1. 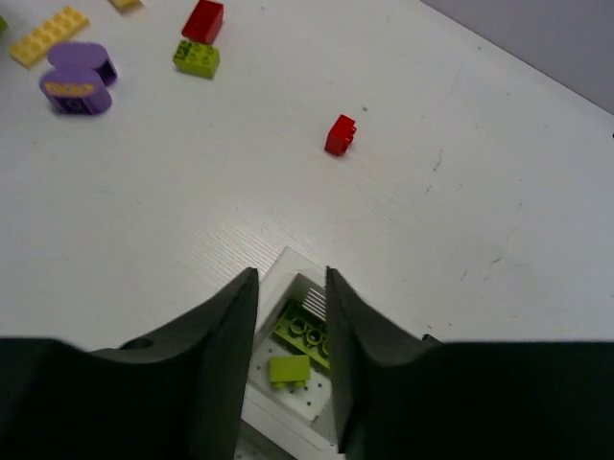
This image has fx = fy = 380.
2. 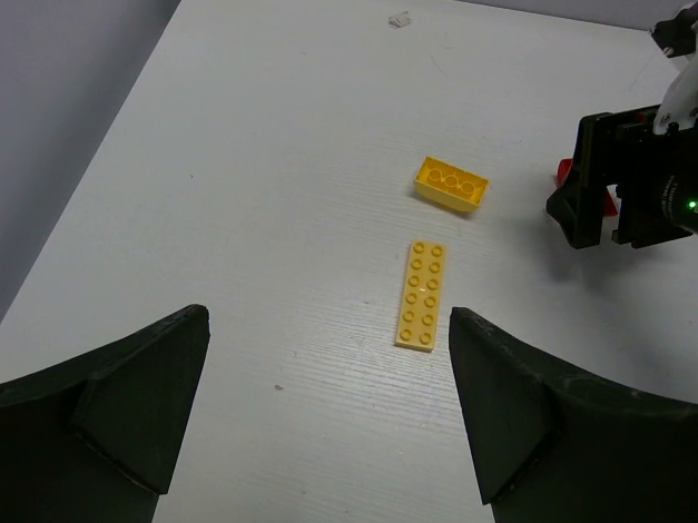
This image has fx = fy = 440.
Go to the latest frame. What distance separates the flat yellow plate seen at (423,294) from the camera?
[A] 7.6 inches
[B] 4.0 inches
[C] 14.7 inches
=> [C] 14.7 inches
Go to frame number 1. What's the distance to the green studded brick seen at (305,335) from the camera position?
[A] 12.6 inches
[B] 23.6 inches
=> [A] 12.6 inches
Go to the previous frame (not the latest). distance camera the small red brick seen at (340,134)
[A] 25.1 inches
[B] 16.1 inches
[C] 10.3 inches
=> [B] 16.1 inches
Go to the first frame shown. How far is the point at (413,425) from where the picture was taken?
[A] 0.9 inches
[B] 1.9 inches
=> [B] 1.9 inches
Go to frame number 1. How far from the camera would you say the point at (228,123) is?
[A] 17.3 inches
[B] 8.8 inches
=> [A] 17.3 inches
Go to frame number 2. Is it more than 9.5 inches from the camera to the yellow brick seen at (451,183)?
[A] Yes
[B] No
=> [A] Yes
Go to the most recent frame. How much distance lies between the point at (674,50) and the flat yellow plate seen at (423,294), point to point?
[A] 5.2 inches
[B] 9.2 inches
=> [B] 9.2 inches
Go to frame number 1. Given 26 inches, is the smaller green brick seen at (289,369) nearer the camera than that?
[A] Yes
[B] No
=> [A] Yes
